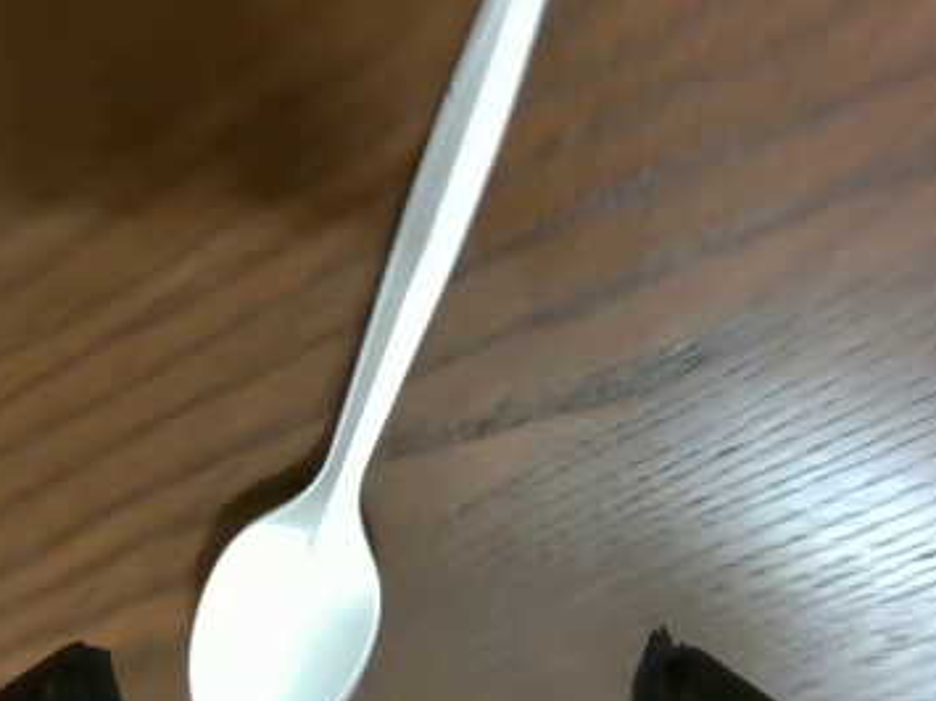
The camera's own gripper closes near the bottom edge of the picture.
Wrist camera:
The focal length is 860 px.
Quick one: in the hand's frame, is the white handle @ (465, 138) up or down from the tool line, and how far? It's 0.045 m up.
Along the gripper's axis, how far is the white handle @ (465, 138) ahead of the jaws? 0.087 m in the pointing direction.
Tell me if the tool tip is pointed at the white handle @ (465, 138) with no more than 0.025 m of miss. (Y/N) N
